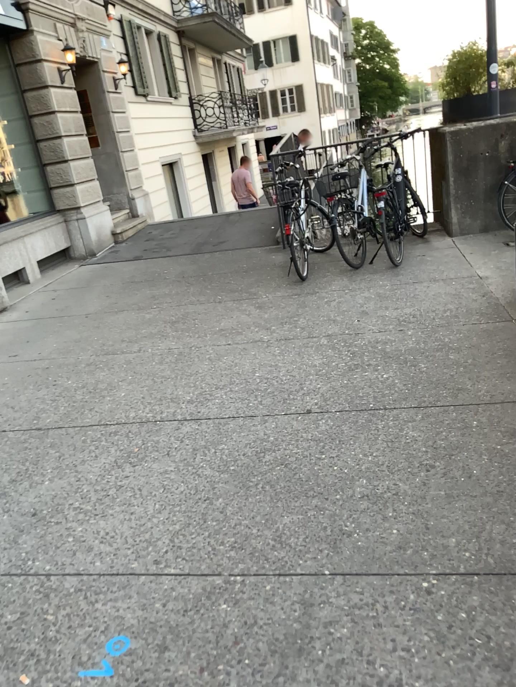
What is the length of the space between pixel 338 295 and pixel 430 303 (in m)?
0.83

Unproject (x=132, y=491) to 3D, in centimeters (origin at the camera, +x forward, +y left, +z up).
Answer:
(251, 56, -66)

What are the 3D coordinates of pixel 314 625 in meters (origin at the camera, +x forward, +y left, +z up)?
(1.72, -0.17, -0.85)

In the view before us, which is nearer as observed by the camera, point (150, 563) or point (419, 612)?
point (419, 612)

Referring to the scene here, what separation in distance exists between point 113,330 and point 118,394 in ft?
4.56

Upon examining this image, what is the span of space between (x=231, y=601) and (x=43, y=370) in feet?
9.23

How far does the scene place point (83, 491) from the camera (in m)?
2.56

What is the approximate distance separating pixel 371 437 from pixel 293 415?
1.52 feet

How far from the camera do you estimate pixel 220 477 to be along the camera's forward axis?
2.52 m

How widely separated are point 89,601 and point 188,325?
9.54 feet

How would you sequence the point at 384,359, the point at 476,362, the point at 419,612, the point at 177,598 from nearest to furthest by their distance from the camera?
1. the point at 419,612
2. the point at 177,598
3. the point at 476,362
4. the point at 384,359

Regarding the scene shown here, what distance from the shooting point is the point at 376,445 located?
8.48 feet

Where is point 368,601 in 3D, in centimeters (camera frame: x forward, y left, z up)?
(177, -34, -81)

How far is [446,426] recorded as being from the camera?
2.65 metres

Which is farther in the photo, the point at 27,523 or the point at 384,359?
the point at 384,359

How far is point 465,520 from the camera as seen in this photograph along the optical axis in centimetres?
205

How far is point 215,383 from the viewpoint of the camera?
11.4ft

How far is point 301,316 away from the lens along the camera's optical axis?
4.45m

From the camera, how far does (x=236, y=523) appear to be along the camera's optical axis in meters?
2.21

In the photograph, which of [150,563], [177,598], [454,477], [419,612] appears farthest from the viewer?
[454,477]

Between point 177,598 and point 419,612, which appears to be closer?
point 419,612

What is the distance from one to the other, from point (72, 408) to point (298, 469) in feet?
5.30

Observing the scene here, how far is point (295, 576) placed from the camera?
1910 mm
